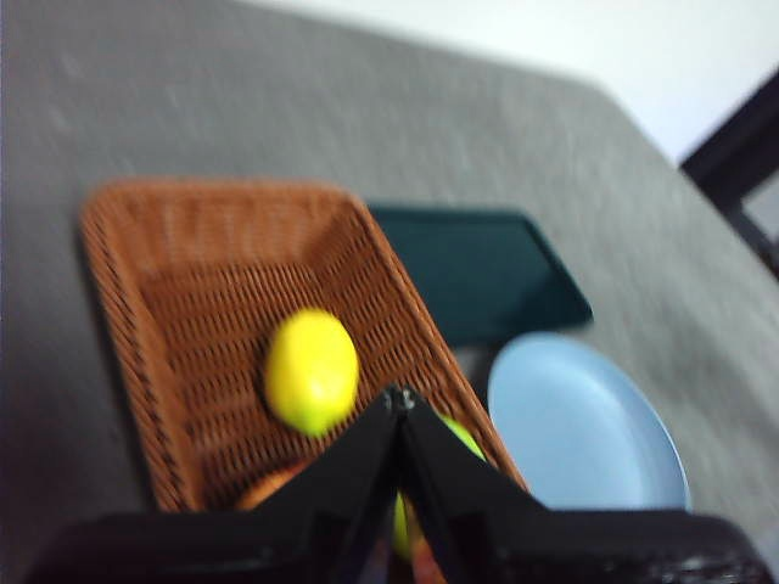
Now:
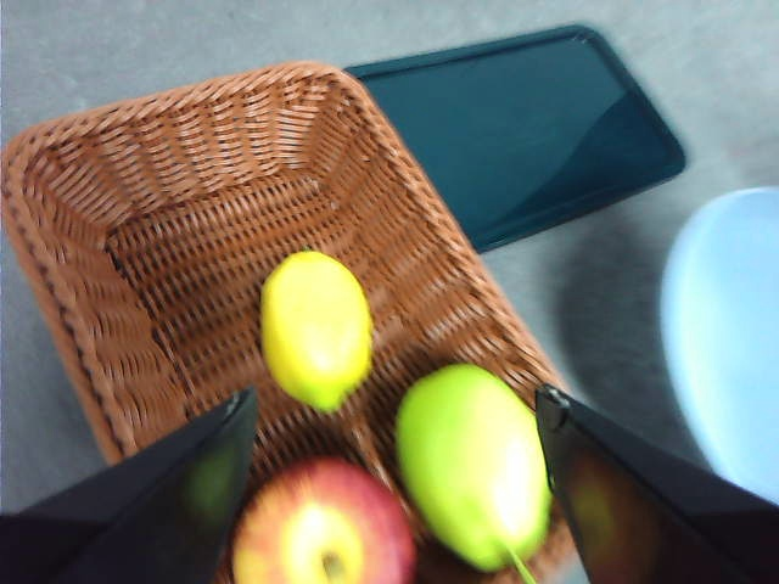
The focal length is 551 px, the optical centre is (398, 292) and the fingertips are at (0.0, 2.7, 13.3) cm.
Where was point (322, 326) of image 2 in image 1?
[324, 363]
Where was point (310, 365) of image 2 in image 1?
[310, 393]
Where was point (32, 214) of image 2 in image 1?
[112, 246]
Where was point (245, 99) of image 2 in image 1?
[278, 202]
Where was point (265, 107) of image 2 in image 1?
[291, 211]
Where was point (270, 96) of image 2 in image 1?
[298, 205]
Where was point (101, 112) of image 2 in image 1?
[173, 189]
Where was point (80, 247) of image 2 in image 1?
[133, 281]
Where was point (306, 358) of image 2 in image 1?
[307, 387]
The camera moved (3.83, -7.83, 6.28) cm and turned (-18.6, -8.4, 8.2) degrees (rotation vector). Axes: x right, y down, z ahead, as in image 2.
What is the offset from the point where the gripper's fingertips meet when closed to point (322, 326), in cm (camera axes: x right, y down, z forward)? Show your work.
In image 1: (324, 363)
Lens distortion: small
Corrected for the turn = (324, 363) rotated by (18.6, 8.4, -8.2) degrees = (403, 187)
Shift in y = 187 - 326 = -139 px
Pixels from centre = 187 - 292 = -105 px
Depth = (focal length × move down - pixels from centre × move ahead) / shift = (551 × (-7.83) - (-105) × 6.28) / (-139) = (-4314.33 - (-659.4)) / (-139) = -3654.93 / (-139) = 26.3 cm
Right of the camera = (x - centre x) × depth / focal length = (322 - 398) × 26.3 / 551 = -3.6 cm
Down from the camera = (y - centre y) × depth / focal length = (326 - 292) × 26.3 / 551 = 1.6 cm
Offset = (right, down, depth) - fingertips = (-3.6, 1.6, 26.3) - (0.0, 2.7, 13.3) = (-3.6, -1.1, 13.0) cm
Would the fingertips close on that exact spot? no
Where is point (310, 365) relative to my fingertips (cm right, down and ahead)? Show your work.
In image 1: (310, 393)
Lens distortion: small
Corrected for the turn = (310, 393) rotated by (18.6, 8.4, -8.2) degrees = (395, 218)
Shift in y = 218 - 365 = -147 px
Pixels from centre = 218 - 292 = -74 px
Depth = (focal length × move down - pixels from centre × move ahead) / shift = (551 × (-7.83) - (-74) × 6.28) / (-147) = (-4314.33 - (-464.72)) / (-147) = -3849.61 / (-147) = 26.2 cm
Right of the camera = (x - centre x) × depth / focal length = (310 - 398) × 26.2 / 551 = -4.2 cm
Down from the camera = (y - centre y) × depth / focal length = (365 - 292) × 26.2 / 551 = 3.5 cm
Offset = (right, down, depth) - fingertips = (-4.2, 3.5, 26.2) - (0.0, 2.7, 13.3) = (-4.2, 0.8, 12.9) cm
Would the fingertips close on that exact spot? no
